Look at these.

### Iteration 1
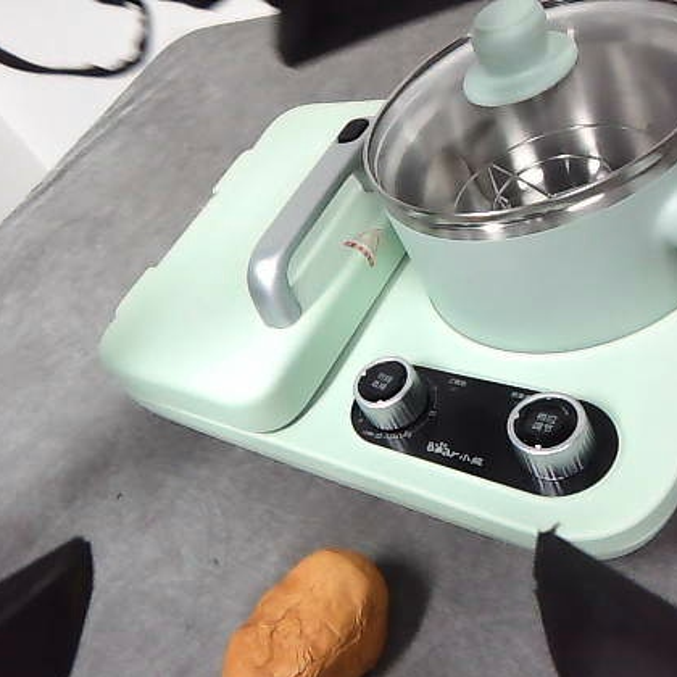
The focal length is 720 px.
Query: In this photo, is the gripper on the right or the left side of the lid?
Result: left

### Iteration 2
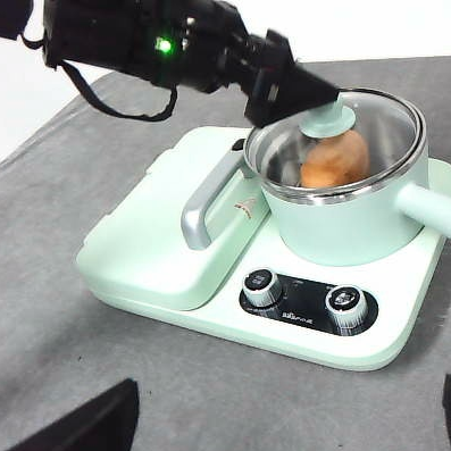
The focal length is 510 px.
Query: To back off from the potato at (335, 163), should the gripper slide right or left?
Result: left
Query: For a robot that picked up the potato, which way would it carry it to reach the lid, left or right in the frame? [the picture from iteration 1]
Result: right
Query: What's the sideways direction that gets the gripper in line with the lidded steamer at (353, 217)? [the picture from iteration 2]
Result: right
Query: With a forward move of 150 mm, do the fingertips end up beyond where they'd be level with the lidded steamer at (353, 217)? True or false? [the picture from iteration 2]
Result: false
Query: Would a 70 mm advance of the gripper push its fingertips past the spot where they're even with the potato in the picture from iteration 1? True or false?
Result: false
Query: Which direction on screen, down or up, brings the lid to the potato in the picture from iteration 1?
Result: down
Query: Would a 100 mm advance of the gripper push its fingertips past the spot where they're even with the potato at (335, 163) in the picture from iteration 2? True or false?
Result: false
